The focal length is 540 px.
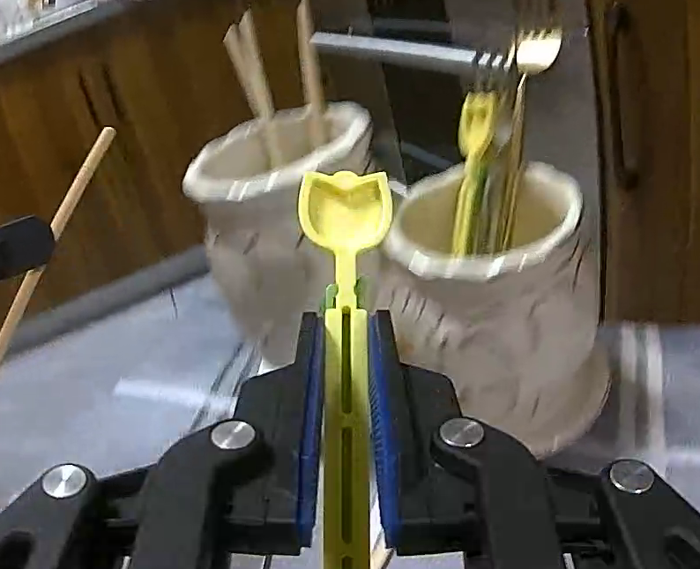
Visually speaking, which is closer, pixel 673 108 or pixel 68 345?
pixel 673 108

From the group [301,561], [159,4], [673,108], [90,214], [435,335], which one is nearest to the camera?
[435,335]

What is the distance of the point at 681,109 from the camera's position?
0.322m

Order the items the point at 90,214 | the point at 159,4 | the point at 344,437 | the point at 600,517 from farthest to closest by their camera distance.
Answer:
the point at 90,214 > the point at 159,4 > the point at 344,437 > the point at 600,517

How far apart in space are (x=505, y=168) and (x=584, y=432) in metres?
0.134

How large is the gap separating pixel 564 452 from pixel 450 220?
125 mm

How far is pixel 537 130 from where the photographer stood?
48.4 cm

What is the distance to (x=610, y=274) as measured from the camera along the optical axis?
480mm

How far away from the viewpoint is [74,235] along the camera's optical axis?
4.133 ft

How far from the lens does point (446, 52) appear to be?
49.2 centimetres

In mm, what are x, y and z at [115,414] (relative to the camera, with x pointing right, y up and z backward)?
(-153, -90, -331)

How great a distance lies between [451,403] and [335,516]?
37mm

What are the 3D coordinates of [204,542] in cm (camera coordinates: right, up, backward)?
(-1.8, -3.4, -6.3)

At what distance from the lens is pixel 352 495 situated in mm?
108

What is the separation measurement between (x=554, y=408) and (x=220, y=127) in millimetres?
1242

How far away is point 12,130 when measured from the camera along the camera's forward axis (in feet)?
3.525

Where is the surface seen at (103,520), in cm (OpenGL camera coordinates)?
(-3.7, -3.8, -7.2)

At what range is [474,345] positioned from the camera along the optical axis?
0.194 meters

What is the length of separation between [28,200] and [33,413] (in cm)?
52.1

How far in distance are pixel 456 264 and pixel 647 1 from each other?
275mm

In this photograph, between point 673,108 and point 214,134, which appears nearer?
point 673,108

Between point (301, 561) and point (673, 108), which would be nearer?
point (301, 561)

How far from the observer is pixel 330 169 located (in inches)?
7.81
